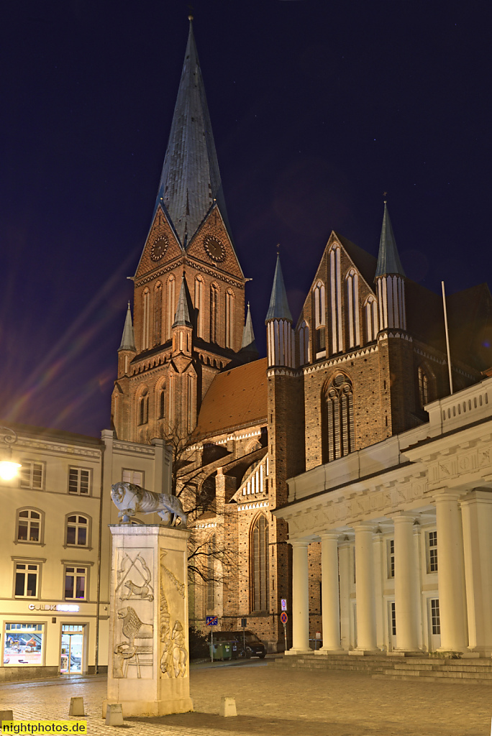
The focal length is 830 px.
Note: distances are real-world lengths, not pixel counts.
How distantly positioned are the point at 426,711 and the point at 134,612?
5.38 meters

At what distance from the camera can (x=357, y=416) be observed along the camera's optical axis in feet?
158

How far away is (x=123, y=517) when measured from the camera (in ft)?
49.7

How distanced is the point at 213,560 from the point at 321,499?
88.4 ft

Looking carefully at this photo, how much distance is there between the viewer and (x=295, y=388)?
5275 centimetres

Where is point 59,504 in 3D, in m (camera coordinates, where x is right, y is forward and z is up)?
(-8.45, 37.72, -6.21)

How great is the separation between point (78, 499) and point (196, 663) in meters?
10.4

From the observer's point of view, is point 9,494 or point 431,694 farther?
point 9,494

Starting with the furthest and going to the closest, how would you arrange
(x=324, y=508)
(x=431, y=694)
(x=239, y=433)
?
(x=239, y=433)
(x=324, y=508)
(x=431, y=694)

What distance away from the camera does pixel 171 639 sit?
48.5ft

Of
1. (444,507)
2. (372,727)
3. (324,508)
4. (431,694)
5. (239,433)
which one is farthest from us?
(239,433)

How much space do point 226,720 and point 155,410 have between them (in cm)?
6475

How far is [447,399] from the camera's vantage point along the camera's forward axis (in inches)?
1009

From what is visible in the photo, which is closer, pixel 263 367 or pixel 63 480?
pixel 63 480

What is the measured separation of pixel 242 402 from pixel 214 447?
4750 mm

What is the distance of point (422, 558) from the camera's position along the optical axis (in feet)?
102

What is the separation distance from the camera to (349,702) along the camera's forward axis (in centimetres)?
1656

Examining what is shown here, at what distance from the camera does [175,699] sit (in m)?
14.5

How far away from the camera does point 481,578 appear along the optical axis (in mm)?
24203

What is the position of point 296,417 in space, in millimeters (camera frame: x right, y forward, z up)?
(3202, 52594, -3111)

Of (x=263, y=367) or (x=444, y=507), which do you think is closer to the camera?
(x=444, y=507)

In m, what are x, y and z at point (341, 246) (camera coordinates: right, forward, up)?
(6.04, 52.75, 7.68)

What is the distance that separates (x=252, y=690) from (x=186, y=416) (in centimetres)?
5437
